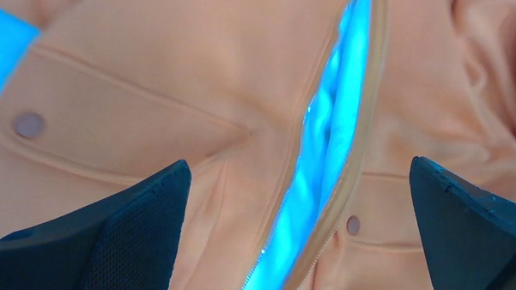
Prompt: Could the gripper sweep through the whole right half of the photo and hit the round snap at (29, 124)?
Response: no

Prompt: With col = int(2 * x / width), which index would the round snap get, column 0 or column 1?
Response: column 0

